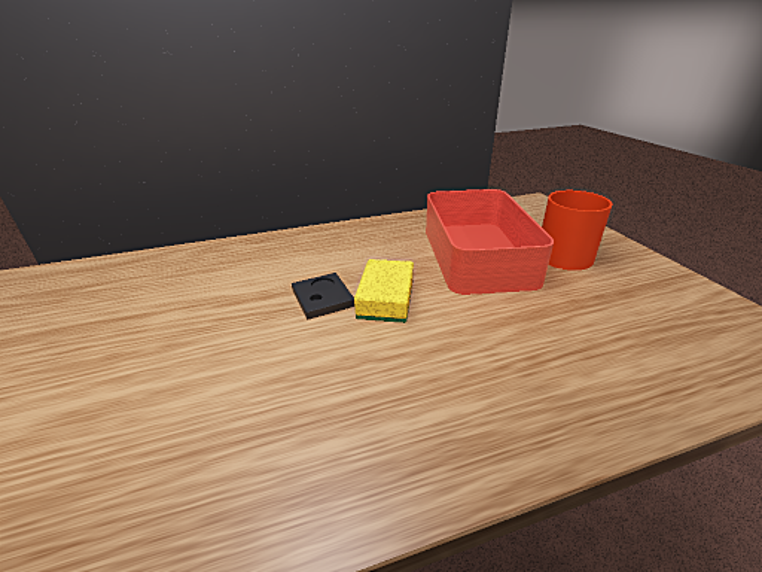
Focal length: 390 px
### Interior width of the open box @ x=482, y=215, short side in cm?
13.4

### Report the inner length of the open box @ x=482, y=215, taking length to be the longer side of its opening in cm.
21.9

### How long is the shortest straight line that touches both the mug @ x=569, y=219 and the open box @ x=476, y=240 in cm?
2.3

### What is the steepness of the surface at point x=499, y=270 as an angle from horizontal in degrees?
90

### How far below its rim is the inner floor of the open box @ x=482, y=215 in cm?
6.7

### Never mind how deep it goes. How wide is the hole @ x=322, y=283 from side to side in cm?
3.4

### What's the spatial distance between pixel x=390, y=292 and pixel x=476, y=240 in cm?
25.7

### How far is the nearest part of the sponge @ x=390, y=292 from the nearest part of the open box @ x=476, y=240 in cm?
4.8

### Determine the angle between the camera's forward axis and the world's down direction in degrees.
57

